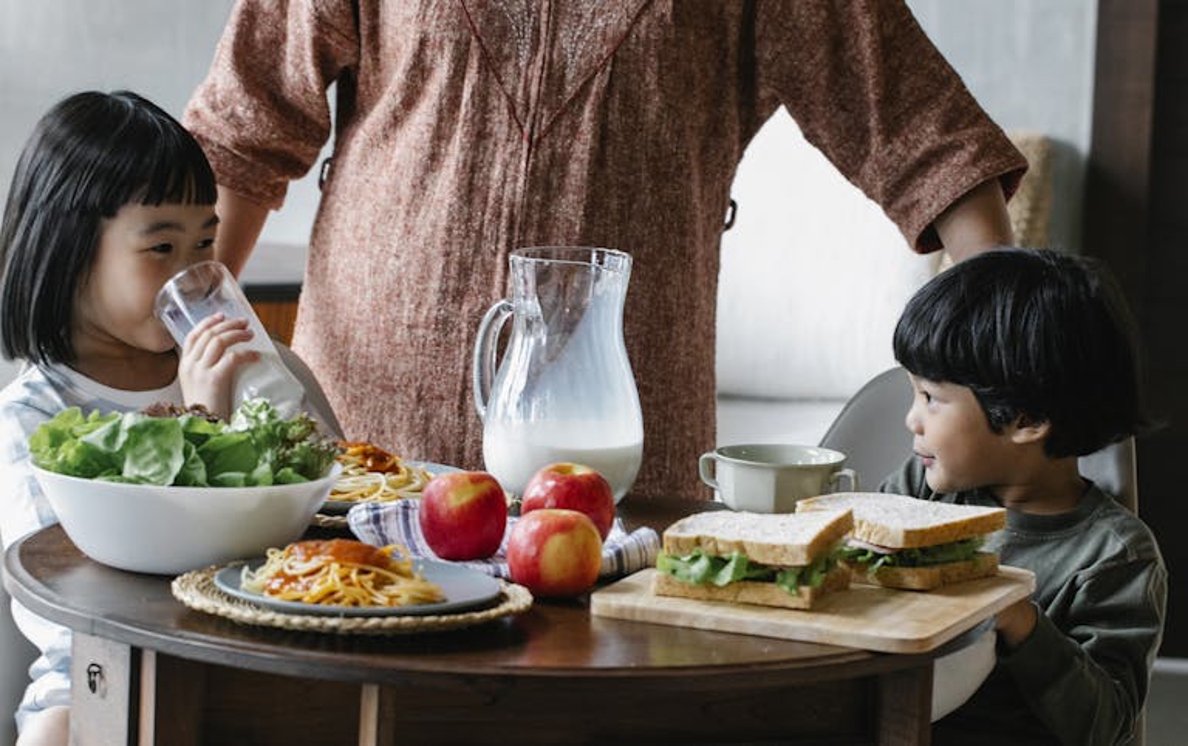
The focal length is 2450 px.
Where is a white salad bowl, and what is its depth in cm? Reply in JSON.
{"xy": [178, 519], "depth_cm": 212.2}
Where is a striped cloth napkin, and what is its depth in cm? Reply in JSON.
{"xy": [495, 565], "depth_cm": 221.9}
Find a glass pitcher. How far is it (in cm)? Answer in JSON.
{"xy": [560, 369], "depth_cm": 240.6}
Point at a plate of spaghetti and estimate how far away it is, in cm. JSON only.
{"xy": [355, 582], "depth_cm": 200.7}
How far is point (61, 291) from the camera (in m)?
2.79
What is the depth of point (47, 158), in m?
2.85
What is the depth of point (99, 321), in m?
2.81
